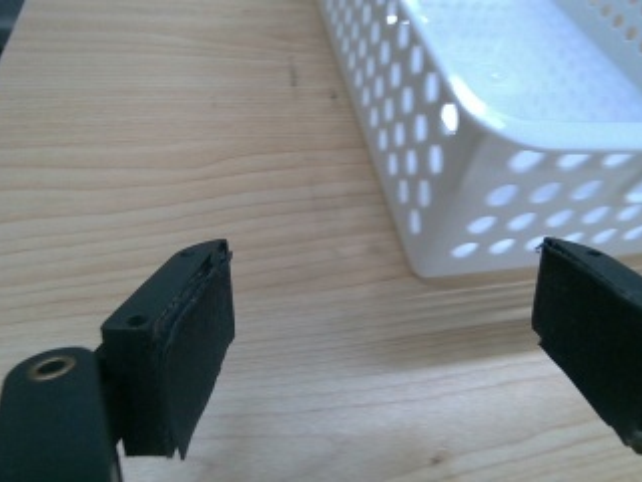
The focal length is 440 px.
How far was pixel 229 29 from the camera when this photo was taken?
0.267 m

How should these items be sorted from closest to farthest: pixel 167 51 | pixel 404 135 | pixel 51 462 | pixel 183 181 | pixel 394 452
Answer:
pixel 51 462, pixel 394 452, pixel 404 135, pixel 183 181, pixel 167 51

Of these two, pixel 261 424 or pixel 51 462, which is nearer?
pixel 51 462

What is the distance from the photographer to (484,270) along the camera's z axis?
16.9cm

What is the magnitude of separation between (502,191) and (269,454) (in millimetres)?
104

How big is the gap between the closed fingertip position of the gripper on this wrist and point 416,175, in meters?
0.050

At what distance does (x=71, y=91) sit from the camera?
0.725 feet

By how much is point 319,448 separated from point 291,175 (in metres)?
0.115

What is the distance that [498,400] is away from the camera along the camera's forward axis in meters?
0.145

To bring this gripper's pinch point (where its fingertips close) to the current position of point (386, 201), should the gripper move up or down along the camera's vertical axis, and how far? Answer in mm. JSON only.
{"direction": "up", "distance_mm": 25}

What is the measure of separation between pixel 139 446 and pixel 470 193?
100 millimetres

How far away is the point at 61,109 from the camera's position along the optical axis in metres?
0.213

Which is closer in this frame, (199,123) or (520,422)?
(520,422)

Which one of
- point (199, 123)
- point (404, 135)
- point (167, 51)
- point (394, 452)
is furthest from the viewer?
point (167, 51)

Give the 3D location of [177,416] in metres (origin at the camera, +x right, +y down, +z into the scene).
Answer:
(-0.023, 0.028, 0.071)

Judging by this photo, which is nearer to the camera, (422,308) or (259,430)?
(259,430)

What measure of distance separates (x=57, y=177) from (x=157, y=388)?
6.13 inches

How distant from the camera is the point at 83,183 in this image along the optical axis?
18.6 centimetres

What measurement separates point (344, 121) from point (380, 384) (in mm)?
136

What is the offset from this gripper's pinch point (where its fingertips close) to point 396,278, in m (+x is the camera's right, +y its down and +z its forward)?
(0.015, 0.007, 0.058)

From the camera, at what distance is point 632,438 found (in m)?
0.069

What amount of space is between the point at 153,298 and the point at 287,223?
111 mm

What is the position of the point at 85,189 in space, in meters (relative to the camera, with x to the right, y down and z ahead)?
(-0.098, -0.021, 0.184)

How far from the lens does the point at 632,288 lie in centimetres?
7.3

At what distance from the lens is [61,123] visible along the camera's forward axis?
206mm

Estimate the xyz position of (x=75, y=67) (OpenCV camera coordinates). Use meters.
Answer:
(-0.128, -0.091, 0.232)

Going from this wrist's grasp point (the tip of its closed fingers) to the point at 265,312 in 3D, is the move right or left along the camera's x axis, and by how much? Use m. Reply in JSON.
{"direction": "left", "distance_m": 0.034}
